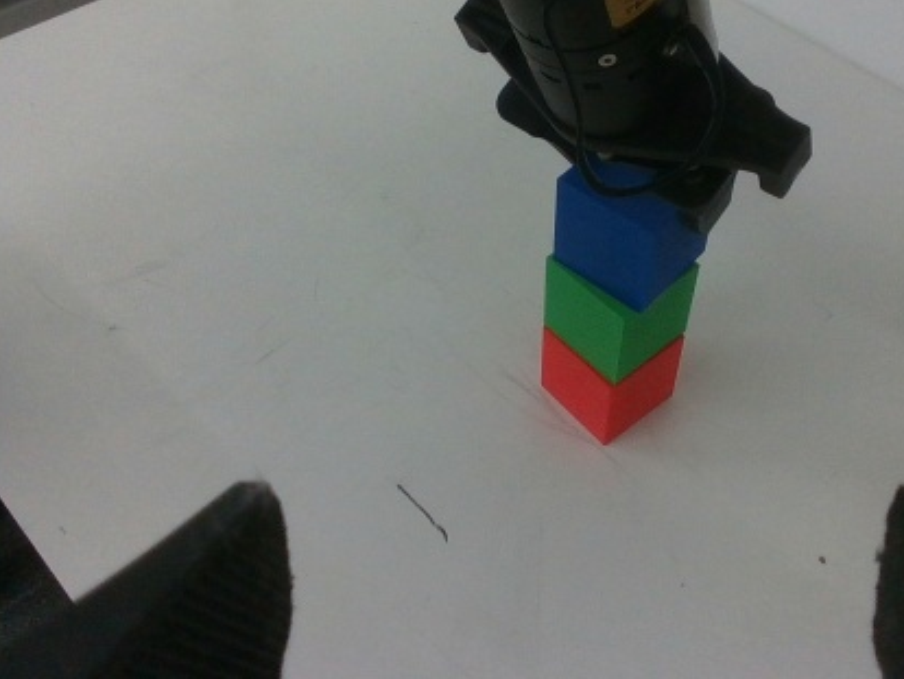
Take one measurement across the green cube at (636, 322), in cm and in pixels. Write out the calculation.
Real span ≈ 6.9 cm
Edge pixels: (543, 317), (687, 326)
Apparent span = √((687 − 543)² + (326 − 317)²) = 144 px
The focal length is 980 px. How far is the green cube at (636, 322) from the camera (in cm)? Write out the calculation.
Depth = focal length × real span ÷ apparent span = 980 × 6.9 ÷ 144 = 47.0 cm
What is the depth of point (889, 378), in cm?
53.8
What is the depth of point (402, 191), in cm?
61.5
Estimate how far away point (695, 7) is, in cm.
29.5
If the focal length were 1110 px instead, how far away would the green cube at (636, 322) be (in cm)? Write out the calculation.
Depth = focal length × real span ÷ apparent span = 1110 × 6.9 ÷ 144 = 53.2 cm
